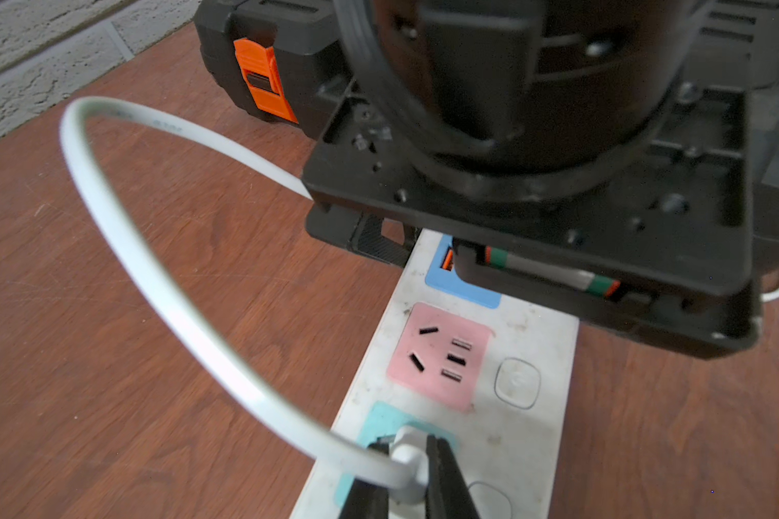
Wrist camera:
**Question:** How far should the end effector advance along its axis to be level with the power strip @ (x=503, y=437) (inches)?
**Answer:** 0.7

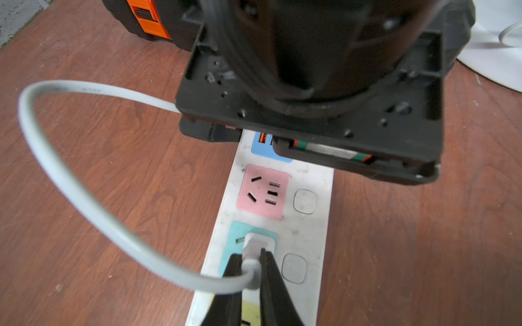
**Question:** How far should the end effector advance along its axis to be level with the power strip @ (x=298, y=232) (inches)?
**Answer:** 1.3

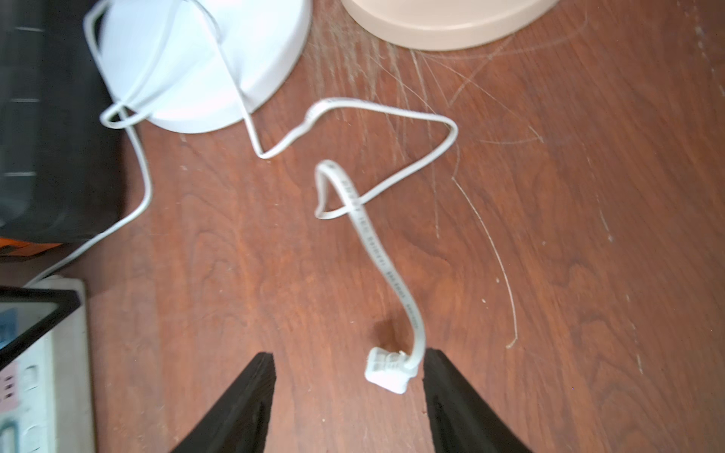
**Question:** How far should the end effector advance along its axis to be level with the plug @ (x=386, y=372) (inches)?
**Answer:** 1.5

